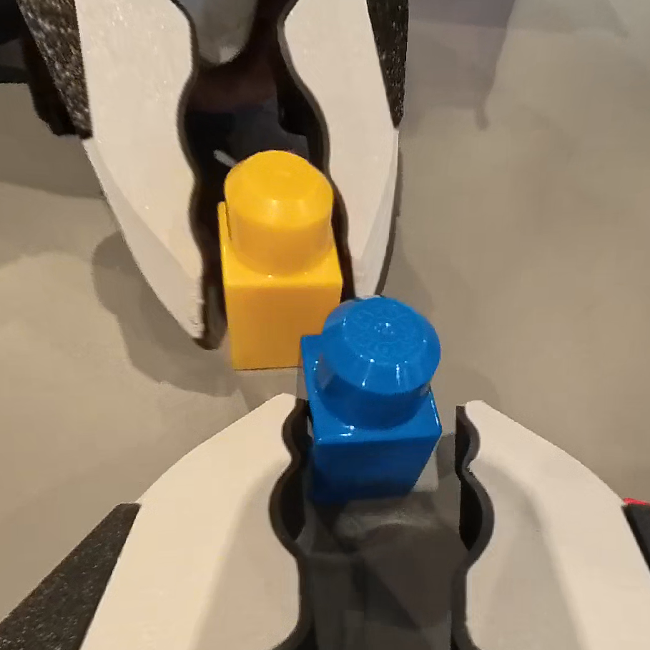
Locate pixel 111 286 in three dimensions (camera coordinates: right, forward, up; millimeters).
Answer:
(-68, 204, 9)

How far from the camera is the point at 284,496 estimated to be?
9.4 centimetres

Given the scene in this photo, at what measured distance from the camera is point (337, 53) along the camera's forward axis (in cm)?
18.3

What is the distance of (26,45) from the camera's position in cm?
25.9

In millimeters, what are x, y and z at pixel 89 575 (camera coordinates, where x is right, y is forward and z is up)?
(-32, 77, -35)

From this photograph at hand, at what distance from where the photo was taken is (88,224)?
220 millimetres

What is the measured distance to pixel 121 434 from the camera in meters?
0.169

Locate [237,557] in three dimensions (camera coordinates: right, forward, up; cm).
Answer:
(-1.2, 7.8, -3.3)

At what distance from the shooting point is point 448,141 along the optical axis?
0.900ft

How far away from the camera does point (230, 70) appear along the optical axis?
23.1 cm

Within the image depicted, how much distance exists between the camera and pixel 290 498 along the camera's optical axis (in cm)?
9.7

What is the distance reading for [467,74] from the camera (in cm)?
31.0
